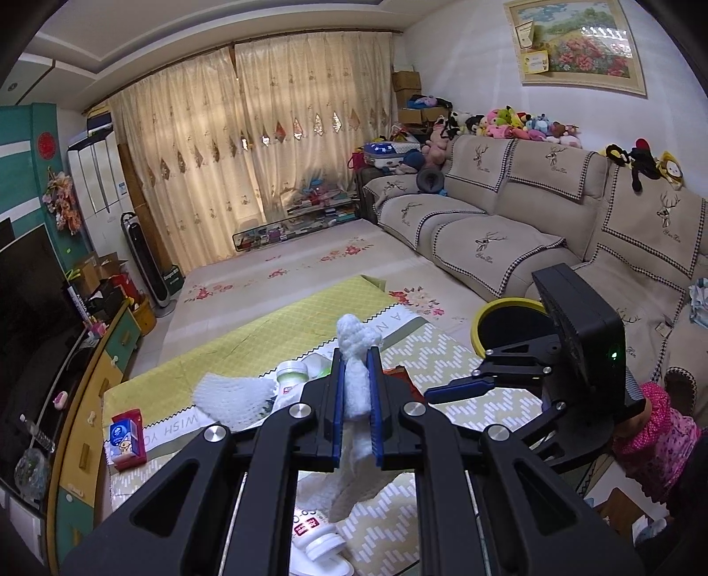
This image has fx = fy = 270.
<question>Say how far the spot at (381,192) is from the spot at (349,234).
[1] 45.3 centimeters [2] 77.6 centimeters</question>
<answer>[1]</answer>
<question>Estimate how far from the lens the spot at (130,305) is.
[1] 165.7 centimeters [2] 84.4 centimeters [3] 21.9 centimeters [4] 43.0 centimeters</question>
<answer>[1]</answer>
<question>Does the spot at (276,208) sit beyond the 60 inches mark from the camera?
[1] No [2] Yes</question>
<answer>[2]</answer>
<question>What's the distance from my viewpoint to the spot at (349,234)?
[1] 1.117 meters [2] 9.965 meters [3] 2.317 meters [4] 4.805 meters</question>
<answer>[3]</answer>
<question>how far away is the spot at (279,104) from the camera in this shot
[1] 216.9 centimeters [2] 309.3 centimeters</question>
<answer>[1]</answer>
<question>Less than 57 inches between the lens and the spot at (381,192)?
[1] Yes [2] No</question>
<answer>[2]</answer>
